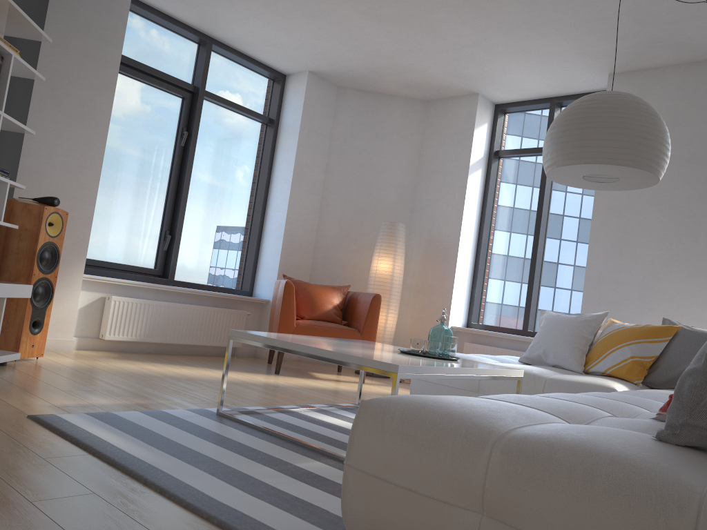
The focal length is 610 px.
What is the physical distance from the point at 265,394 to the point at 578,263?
3378 mm

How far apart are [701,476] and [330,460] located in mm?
1576

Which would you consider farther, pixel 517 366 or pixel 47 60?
pixel 47 60

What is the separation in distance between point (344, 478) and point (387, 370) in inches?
33.3

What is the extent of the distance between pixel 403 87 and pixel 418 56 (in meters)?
0.82

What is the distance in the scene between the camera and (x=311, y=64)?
6.16m

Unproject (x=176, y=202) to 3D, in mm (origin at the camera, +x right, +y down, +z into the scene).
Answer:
(-1666, -588, 5758)

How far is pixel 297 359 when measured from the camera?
6.45 m

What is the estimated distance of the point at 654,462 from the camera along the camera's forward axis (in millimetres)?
1214

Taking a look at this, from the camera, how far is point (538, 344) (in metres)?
4.24

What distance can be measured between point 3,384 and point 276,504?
2.00 meters

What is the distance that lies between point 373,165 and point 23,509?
5431 millimetres

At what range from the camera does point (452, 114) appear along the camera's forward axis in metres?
6.46

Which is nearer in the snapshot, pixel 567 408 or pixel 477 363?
pixel 567 408

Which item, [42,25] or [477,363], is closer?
[477,363]

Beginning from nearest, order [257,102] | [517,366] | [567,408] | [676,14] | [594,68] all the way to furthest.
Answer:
[567,408] < [517,366] < [676,14] < [594,68] < [257,102]

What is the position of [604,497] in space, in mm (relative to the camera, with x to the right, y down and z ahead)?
(484, 450, 1182)

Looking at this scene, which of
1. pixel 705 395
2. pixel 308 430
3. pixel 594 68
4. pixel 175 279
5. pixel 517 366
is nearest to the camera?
pixel 705 395

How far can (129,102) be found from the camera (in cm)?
540

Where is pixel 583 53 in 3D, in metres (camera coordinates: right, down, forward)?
(1.91, -1.76, 5.09)

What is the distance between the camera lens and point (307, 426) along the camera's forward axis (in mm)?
3098

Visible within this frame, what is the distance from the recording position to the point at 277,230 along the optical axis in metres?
6.28

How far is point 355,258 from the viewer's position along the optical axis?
6562 mm
